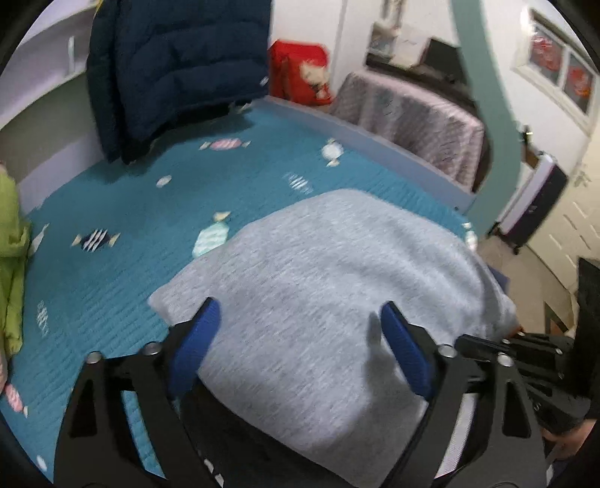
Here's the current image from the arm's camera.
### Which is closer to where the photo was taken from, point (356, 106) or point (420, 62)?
point (356, 106)

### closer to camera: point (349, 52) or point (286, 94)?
point (286, 94)

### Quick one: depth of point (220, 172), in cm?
60.4

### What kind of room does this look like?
A bedroom

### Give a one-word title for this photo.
Laundry

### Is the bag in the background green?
No, it's red.

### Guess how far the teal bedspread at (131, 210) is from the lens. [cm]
48.1

